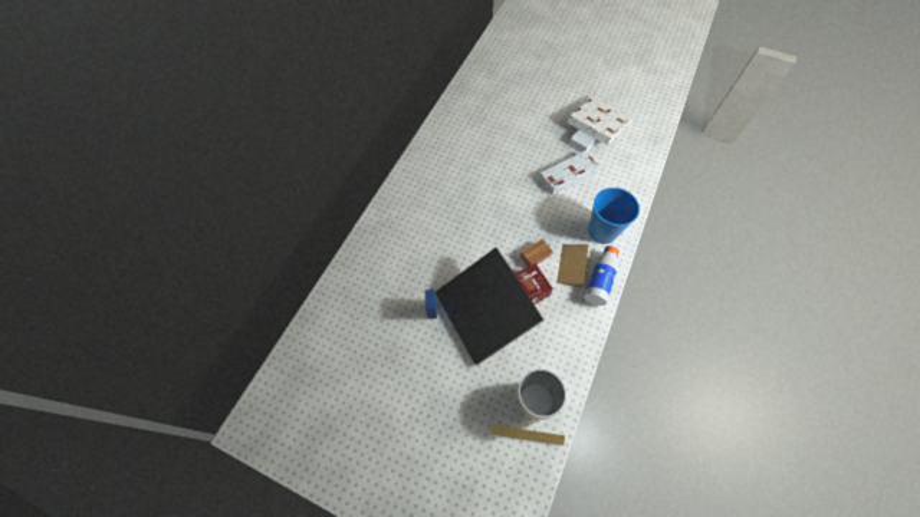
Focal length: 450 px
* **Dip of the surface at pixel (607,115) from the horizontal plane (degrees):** 13 deg
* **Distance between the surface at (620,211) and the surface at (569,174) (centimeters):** 14.1 cm
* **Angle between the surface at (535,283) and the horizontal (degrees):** 0 deg
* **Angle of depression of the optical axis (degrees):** 63 deg
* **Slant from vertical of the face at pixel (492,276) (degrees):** 63 deg
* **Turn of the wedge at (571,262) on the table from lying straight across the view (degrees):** 76 deg
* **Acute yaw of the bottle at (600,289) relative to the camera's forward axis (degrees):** 25 deg
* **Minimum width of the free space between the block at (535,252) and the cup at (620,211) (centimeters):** 9.3 cm
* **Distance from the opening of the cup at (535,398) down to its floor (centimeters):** 7.3 cm
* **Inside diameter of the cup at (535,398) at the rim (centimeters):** 7.2 cm
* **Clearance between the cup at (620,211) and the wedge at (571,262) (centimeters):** 2.4 cm
